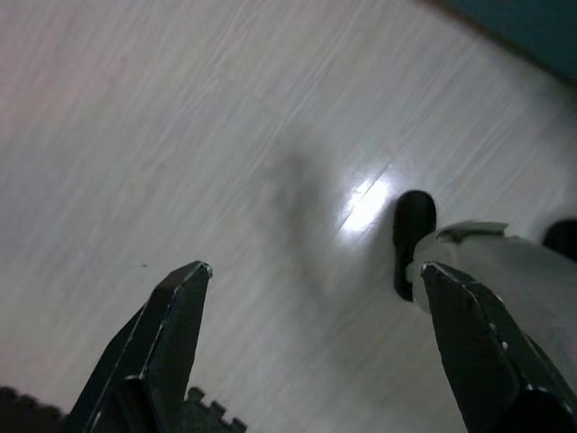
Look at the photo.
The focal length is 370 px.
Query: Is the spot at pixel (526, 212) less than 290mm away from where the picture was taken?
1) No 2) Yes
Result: 1) No
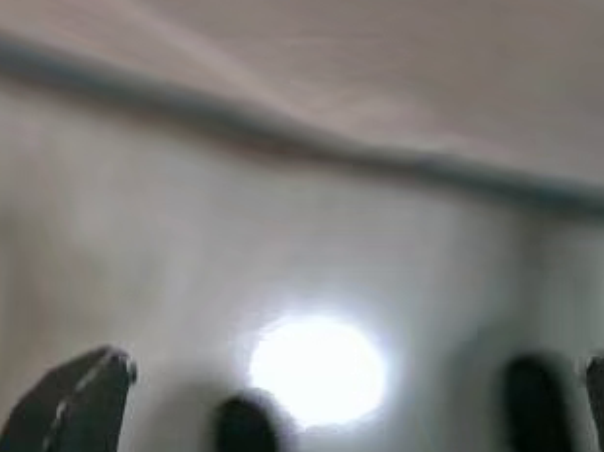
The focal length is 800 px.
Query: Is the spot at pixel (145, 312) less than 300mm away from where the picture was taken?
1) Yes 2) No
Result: 2) No
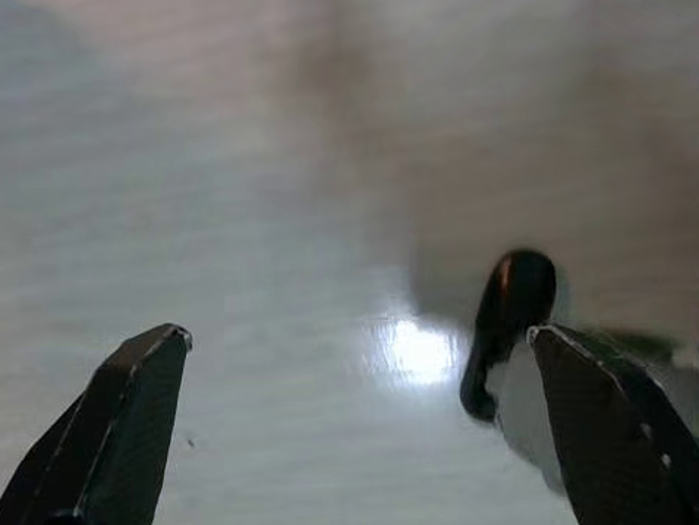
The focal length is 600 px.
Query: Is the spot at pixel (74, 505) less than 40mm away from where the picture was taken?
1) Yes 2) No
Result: 2) No
